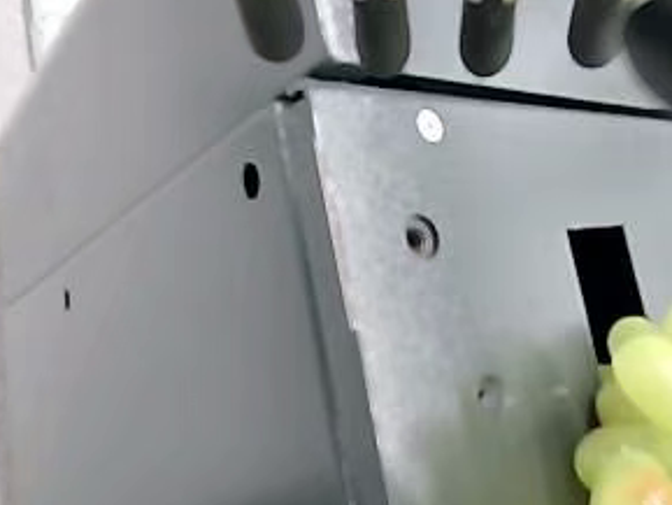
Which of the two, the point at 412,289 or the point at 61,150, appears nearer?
the point at 412,289

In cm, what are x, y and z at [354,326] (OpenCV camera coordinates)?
(0.5, 1.9, 18.6)

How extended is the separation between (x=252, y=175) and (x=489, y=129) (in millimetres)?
77

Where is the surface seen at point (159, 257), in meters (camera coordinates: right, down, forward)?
(-0.064, 0.002, 0.287)

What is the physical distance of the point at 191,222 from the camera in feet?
0.859

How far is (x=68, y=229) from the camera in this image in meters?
0.382

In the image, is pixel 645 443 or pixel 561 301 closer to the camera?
pixel 645 443

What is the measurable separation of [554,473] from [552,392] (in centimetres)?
2.5

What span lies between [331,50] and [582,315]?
0.377 ft

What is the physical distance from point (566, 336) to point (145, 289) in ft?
0.538

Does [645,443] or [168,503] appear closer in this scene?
[645,443]

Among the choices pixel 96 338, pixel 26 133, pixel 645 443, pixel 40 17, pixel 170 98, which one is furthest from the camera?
pixel 40 17

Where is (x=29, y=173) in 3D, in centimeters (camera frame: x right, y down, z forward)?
(-16.6, -4.2, 44.6)

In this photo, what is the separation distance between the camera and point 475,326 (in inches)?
8.08

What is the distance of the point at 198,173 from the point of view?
0.842ft

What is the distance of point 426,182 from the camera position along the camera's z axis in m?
0.213

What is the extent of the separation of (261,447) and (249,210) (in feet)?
0.233

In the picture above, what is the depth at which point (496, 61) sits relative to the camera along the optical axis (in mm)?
171

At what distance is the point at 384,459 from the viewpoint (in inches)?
6.94

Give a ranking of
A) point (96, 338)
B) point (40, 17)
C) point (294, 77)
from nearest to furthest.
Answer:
point (294, 77) → point (96, 338) → point (40, 17)

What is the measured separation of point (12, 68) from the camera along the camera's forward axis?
0.638m

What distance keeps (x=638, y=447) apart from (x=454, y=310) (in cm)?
6.2

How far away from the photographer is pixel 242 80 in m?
0.233
